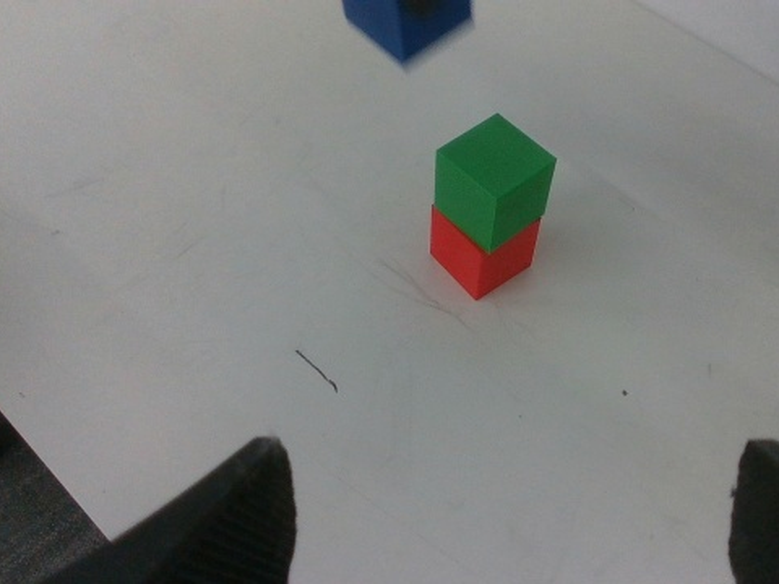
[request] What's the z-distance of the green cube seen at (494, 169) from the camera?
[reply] About 0.408 metres.
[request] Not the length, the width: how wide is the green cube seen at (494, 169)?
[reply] About 0.072 metres.
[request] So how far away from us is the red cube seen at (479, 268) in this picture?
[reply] About 0.457 metres.
